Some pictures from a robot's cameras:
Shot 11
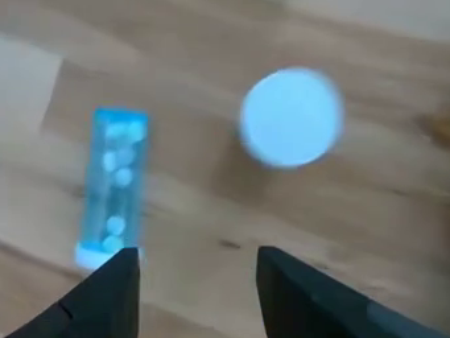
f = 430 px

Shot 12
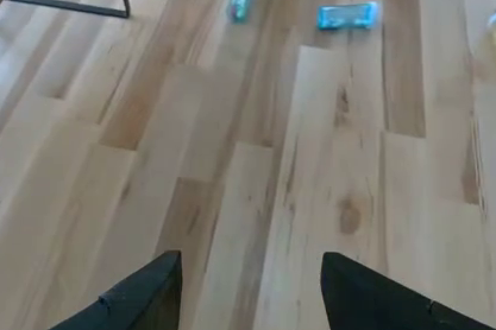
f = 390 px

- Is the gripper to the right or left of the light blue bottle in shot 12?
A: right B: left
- B
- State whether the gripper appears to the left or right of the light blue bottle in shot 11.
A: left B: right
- B
